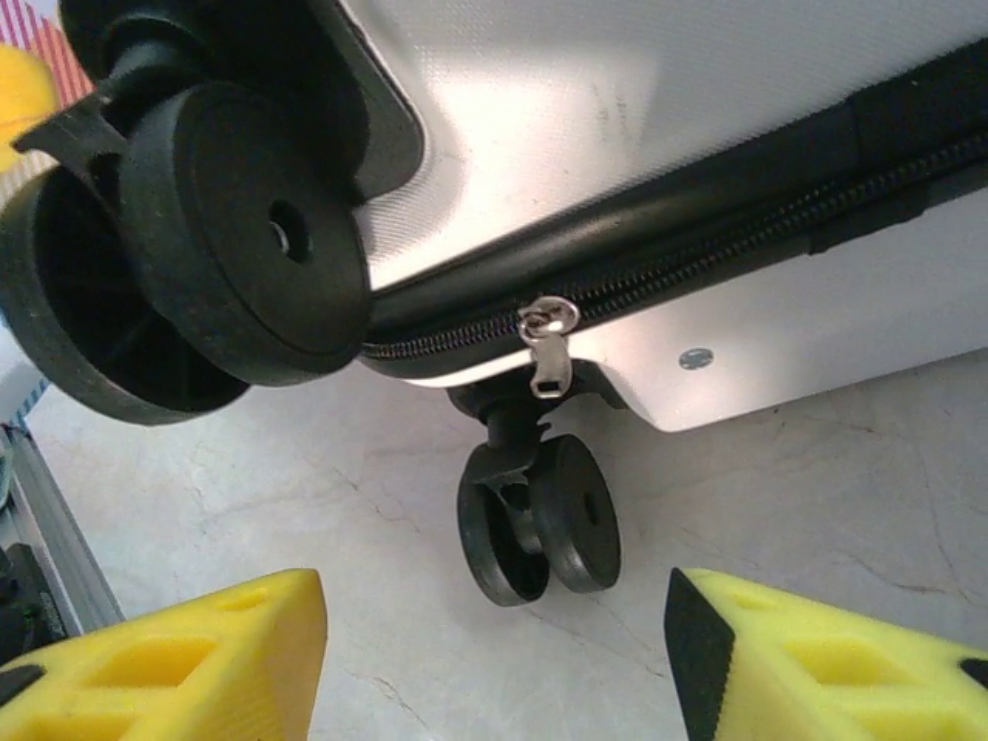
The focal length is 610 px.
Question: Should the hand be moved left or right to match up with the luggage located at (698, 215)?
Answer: Right, I think.

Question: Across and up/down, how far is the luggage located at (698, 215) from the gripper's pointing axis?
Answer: Move 43 mm to the right and 46 mm up.

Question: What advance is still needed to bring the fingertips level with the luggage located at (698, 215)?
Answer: Still 63 mm.

